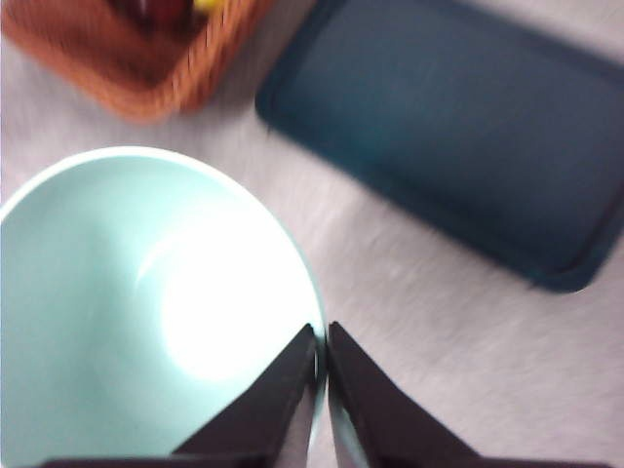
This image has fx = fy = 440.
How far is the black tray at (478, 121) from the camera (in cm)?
31.4
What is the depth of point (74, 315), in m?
0.167
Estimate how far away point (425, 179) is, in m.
0.306
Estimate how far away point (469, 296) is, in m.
0.288
